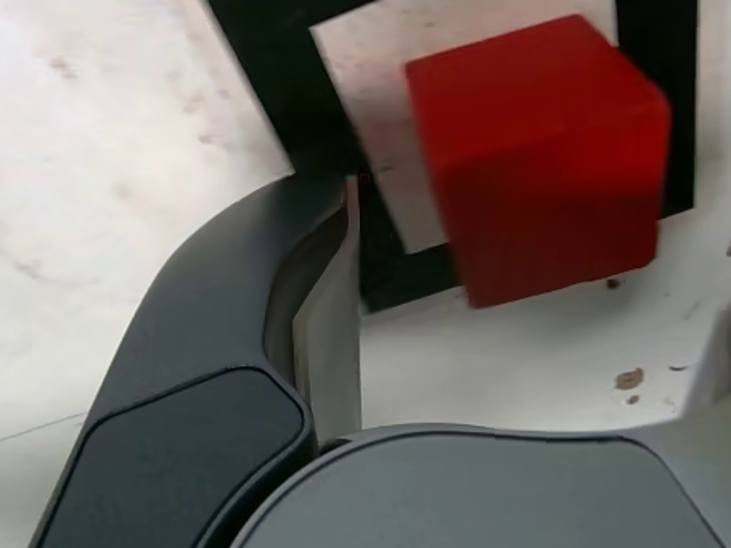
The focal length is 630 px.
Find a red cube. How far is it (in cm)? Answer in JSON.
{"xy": [545, 129], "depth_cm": 10.1}
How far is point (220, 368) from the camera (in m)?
0.075
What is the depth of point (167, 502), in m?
0.063
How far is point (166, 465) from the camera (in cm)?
6.6
